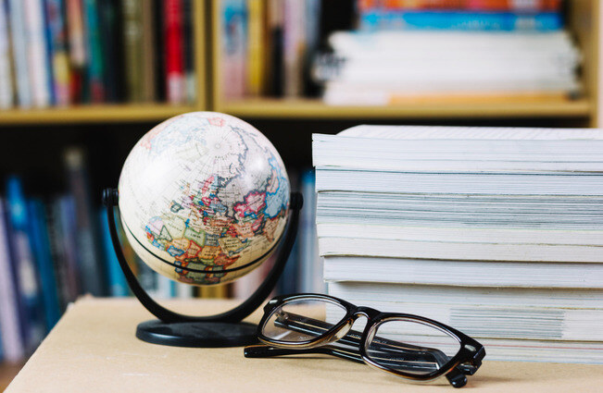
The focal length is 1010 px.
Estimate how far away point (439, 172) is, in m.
0.605
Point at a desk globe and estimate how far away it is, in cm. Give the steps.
Pixel: (204, 217)
Endpoints: (200, 345), (207, 112)
Span in pixels = √((207 - 200)² + (345 - 112)²) = 233 px
Actual span ≈ 14.3 cm
Depth = focal length · actual span / span in pixels = 1010 · 14.3 / 233 = 62.0 cm
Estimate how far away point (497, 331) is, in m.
0.616
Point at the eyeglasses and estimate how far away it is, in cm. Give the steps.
Pixel: (370, 344)
Endpoints: (261, 320), (482, 359)
Span in pixels = √((482 - 261)² + (359 - 320)²) = 224 px
Actual span ≈ 13.6 cm
Depth = focal length · actual span / span in pixels = 1010 · 13.6 / 224 = 61.3 cm
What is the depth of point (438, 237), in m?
0.605
